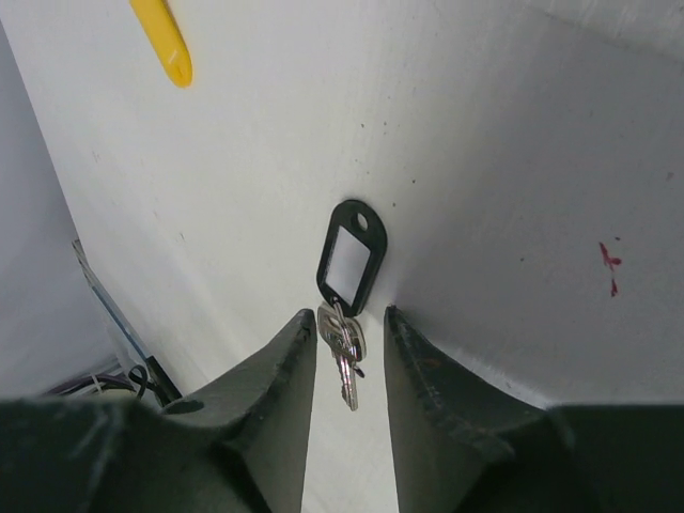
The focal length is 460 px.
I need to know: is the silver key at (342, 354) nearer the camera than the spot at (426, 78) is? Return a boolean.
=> False
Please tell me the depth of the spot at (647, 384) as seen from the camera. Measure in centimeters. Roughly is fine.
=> 10cm.
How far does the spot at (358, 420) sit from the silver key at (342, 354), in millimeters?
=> 40mm.
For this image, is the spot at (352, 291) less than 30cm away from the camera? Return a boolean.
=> True
